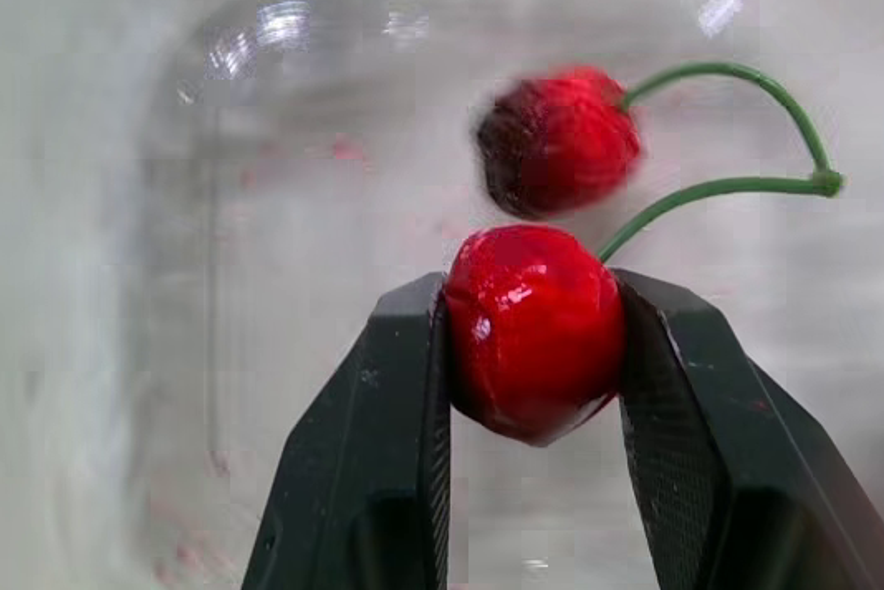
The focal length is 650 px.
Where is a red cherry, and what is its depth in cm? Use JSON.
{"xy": [532, 304], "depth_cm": 8.0}
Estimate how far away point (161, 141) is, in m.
0.137
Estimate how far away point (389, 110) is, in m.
0.139
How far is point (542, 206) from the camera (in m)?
0.121
